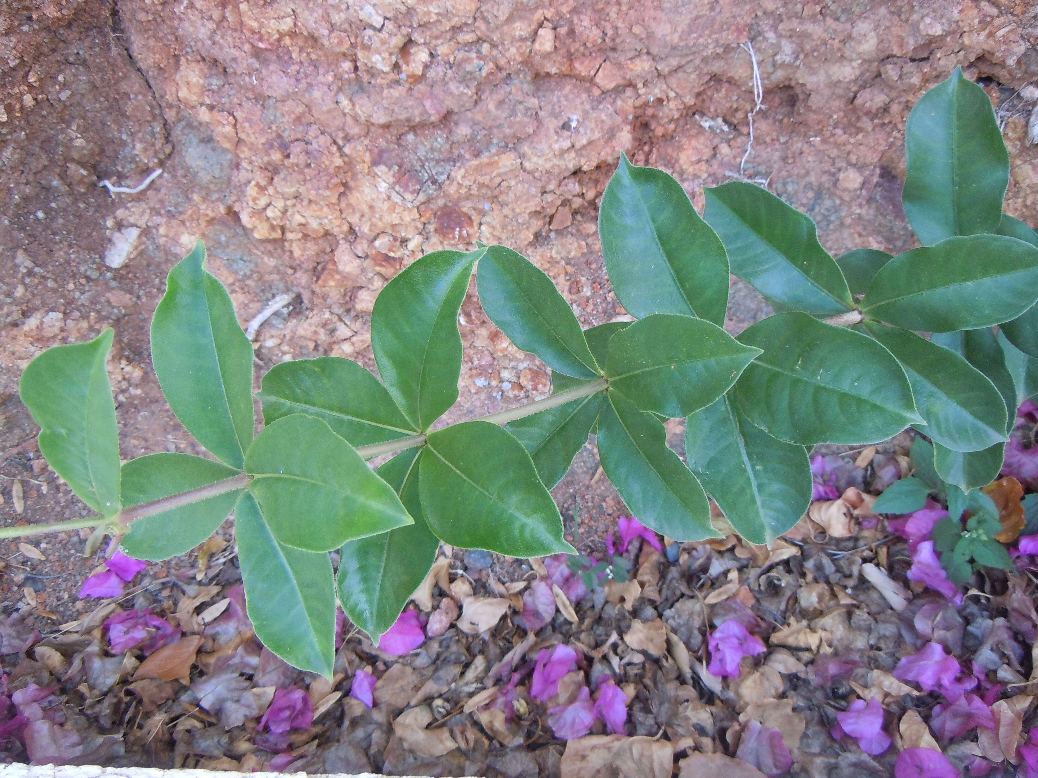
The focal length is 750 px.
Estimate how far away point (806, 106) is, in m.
0.381
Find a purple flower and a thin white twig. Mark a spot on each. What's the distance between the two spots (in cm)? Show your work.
Purple flower: at (934, 671), depth ≈ 39.4 cm
Thin white twig: at (129, 190), depth ≈ 40.2 cm
Gap in the image plane ≈ 49.8 cm
Depth gap = 40.2 - 39.4 = 0.8 cm
Straight-line distance = √(gap in the image plane² + depth gap²) = √(49.8² + 0.8²) = 49.8 cm
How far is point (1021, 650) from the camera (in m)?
0.398
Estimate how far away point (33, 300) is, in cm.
40.3
